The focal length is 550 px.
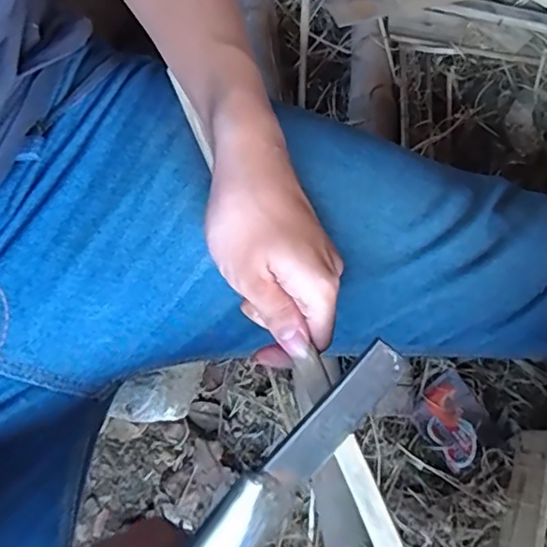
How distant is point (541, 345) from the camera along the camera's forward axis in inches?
16.25

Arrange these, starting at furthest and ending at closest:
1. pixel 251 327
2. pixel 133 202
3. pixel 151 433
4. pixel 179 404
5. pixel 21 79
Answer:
1. pixel 151 433
2. pixel 179 404
3. pixel 251 327
4. pixel 133 202
5. pixel 21 79

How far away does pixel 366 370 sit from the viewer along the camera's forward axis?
0.30 m

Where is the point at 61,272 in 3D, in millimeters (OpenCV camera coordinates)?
(-125, -3, 350)

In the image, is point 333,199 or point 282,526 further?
point 282,526

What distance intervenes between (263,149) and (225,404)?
13.45 inches

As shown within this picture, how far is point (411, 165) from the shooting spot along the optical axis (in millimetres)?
395

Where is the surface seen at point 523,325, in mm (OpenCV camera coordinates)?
(190, 39, 403)

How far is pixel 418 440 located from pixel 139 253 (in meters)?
0.34

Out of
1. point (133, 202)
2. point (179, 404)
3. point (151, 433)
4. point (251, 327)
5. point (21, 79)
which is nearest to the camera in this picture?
point (21, 79)

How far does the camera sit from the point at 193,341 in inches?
15.25

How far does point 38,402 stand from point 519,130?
0.54 meters

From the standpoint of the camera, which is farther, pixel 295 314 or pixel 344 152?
pixel 344 152

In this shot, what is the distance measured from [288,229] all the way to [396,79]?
38.7 centimetres

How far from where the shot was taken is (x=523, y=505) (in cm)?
47.4

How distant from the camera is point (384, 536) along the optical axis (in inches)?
12.23

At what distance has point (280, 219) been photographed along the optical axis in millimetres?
298

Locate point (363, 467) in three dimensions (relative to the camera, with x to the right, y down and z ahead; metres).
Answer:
(0.052, 0.105, 0.317)

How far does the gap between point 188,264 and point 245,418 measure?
0.853 feet

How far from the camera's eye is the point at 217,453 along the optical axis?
0.56 m

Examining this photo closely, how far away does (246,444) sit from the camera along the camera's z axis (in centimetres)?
57.2

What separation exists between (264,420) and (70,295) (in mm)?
280

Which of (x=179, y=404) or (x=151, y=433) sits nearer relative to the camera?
(x=179, y=404)
